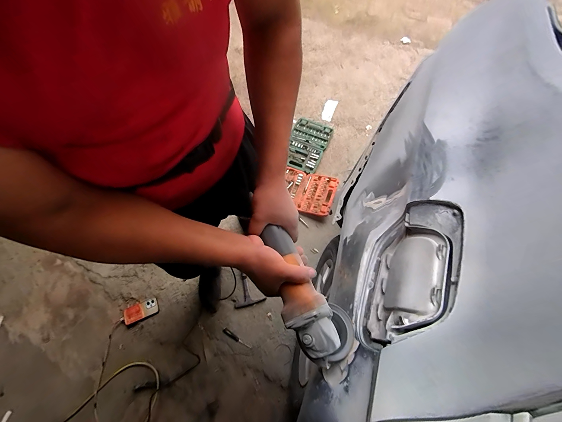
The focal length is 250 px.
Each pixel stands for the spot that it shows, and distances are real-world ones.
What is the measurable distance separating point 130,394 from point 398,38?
302.1 cm

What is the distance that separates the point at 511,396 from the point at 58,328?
5.440 ft

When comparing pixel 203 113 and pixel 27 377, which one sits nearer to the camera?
pixel 203 113

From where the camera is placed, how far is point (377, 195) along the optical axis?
59.5 centimetres

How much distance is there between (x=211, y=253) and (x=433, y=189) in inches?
15.49

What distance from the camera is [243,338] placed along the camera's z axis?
1190 mm

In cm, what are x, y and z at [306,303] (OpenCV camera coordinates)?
(4.0, 14.7, 40.6)

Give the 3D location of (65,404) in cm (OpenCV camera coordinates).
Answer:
(-91.1, 81.8, 107.7)

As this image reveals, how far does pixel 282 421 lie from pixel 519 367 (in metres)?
1.05

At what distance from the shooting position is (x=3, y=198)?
9.55 inches

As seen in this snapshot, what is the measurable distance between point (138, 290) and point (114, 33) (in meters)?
1.35

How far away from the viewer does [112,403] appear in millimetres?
1088

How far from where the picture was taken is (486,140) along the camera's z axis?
0.44 metres

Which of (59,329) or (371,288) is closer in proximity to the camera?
(371,288)

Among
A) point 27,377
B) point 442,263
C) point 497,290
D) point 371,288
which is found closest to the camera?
point 497,290

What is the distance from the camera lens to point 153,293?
1.29 meters

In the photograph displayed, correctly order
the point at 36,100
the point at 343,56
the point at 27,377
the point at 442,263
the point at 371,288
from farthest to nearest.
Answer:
the point at 343,56, the point at 27,377, the point at 371,288, the point at 442,263, the point at 36,100

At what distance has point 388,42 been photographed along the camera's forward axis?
83.14 inches

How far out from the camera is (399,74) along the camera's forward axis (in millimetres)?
1979

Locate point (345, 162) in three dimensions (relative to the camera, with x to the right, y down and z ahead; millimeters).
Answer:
(408, -305, 1602)

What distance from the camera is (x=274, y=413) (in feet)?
3.44

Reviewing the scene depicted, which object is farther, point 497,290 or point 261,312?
point 261,312

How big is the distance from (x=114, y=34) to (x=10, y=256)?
1756 millimetres
